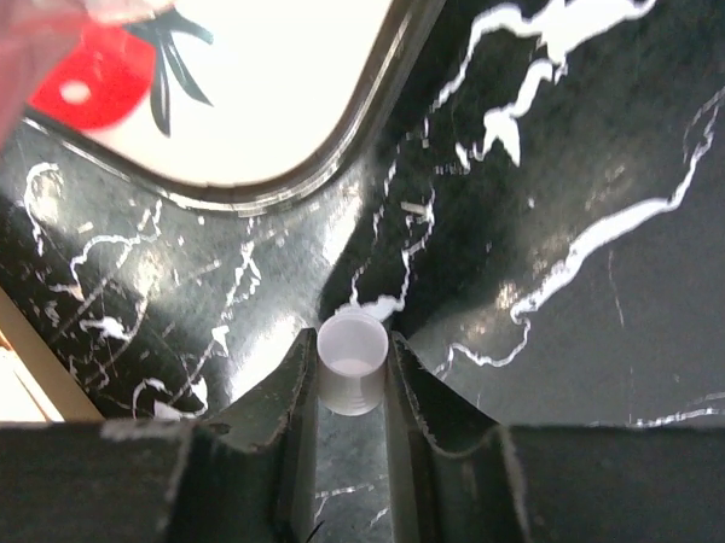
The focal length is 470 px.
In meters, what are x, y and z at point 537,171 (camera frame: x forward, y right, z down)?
(0.114, 0.042, -0.024)

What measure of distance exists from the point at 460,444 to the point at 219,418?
43mm

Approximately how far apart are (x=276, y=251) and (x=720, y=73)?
0.376 feet

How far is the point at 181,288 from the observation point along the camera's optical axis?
0.160 m

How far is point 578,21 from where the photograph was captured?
0.317 feet

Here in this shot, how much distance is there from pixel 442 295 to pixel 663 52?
76mm

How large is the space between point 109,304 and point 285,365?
9.7 centimetres

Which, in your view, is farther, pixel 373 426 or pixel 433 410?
pixel 373 426

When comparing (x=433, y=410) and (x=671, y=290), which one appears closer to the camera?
(x=433, y=410)

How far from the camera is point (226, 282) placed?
15.4cm

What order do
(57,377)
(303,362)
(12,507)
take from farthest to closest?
(57,377) > (303,362) > (12,507)

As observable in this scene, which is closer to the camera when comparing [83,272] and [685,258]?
[685,258]

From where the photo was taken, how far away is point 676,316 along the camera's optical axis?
4.94 inches

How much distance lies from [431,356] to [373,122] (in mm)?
80

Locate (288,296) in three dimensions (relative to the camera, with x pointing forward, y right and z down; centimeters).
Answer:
(15.1, -2.4, 0.8)

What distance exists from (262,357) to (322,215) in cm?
6.3

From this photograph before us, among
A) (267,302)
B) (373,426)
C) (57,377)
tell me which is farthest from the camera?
(57,377)

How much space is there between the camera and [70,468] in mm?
32

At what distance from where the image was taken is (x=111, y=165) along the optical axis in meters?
0.120

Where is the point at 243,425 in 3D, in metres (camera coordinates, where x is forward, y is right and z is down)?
(0.077, -0.020, 0.025)

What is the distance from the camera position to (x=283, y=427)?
0.077m

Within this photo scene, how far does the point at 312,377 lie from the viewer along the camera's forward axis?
11.4 centimetres

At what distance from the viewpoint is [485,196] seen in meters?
0.120
